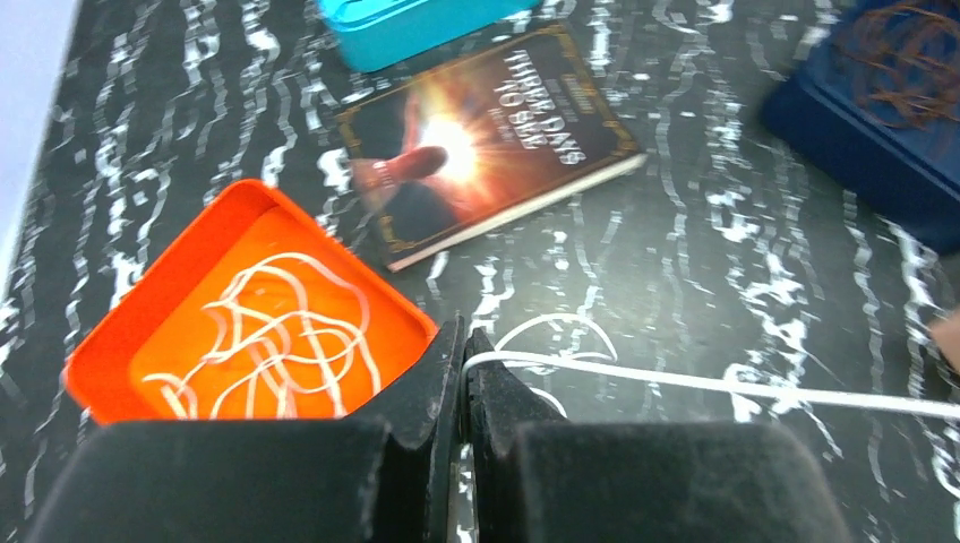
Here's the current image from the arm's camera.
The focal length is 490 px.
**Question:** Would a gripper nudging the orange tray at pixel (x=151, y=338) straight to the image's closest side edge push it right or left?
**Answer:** left

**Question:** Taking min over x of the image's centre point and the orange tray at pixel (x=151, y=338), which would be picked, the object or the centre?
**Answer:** the object

